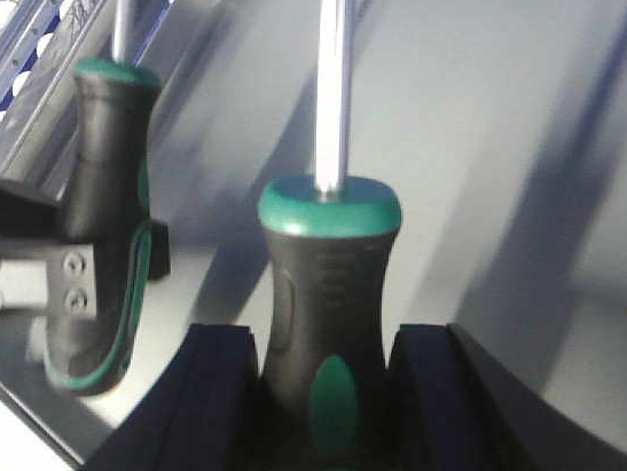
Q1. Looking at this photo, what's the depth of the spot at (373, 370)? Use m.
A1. 0.092

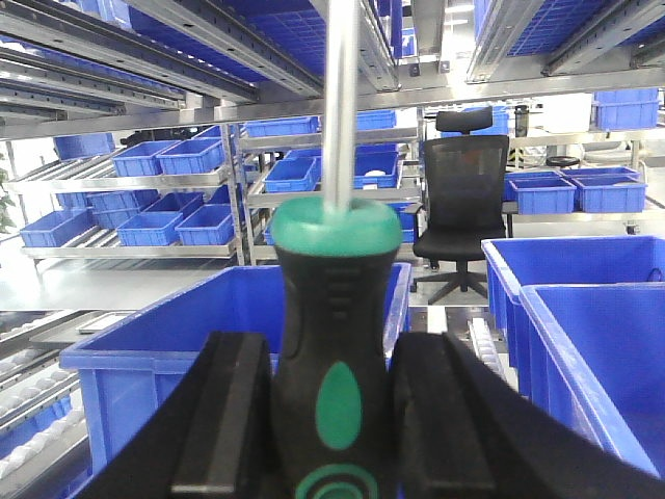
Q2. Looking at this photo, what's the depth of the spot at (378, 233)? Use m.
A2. 0.098

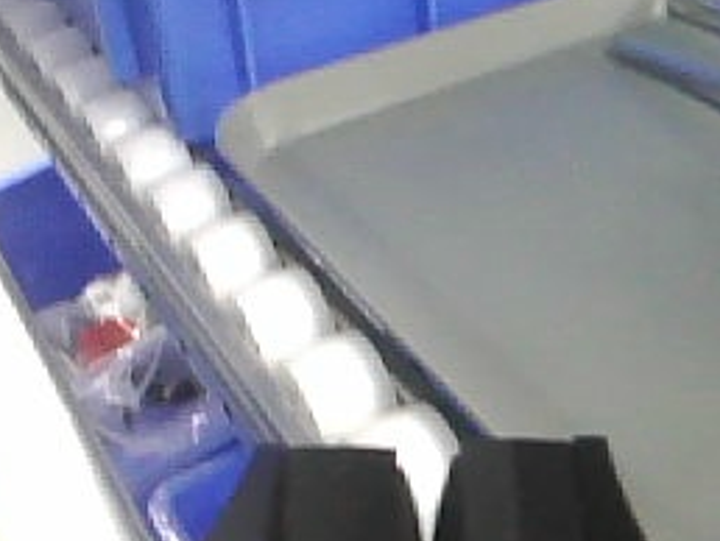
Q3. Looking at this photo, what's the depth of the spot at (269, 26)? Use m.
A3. 0.431

